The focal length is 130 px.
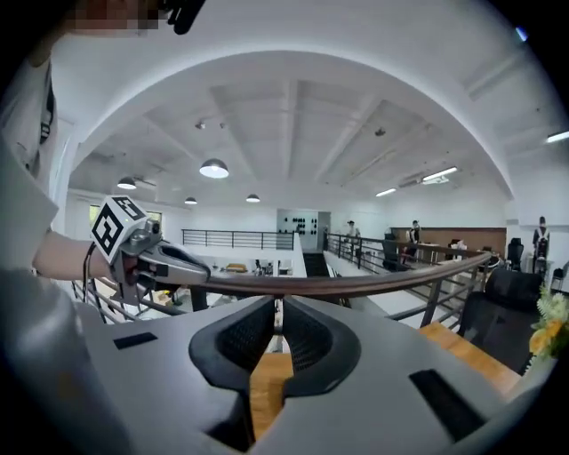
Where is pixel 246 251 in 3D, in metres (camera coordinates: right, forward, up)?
(-1.946, 6.841, -1.281)

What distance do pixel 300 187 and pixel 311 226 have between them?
212.3 centimetres

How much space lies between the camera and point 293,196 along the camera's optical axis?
6.675 metres

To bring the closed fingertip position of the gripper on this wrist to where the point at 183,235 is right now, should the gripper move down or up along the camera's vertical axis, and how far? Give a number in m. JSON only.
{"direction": "down", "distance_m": 0.359}

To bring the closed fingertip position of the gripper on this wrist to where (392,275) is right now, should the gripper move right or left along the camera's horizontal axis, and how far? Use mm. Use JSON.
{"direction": "right", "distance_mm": 523}

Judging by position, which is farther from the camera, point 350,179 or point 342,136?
point 350,179

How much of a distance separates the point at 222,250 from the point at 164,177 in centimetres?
436.5

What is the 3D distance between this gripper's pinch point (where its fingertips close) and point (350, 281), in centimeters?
51.7

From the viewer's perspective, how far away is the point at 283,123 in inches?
114.56

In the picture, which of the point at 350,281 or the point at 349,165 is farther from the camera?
the point at 349,165

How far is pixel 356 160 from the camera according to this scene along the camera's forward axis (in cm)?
414.9

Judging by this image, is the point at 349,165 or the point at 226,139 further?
the point at 349,165

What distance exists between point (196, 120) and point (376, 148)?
4.954 meters

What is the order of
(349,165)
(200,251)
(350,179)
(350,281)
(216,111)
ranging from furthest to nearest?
1. (200,251)
2. (350,179)
3. (349,165)
4. (216,111)
5. (350,281)

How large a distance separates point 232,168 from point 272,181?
83.66 inches

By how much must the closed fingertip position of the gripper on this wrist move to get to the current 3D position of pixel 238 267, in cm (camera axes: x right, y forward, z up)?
(-272.9, 764.3, -234.6)

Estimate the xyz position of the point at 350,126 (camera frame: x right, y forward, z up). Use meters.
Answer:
(1.653, 2.665, 2.501)

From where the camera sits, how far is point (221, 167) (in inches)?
84.61

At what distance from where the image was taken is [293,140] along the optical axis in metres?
3.598

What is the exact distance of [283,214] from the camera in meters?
7.027

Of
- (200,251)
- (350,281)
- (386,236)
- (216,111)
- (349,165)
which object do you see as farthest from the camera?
(200,251)

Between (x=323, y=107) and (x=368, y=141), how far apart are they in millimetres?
1700

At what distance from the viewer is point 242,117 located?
261.1 centimetres

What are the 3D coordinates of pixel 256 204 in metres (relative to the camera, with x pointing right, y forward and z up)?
(-1.375, 6.615, 1.142)

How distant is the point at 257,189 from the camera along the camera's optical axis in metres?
6.511

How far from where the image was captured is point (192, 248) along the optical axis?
6.419 meters

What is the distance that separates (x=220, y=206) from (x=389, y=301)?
756.1cm
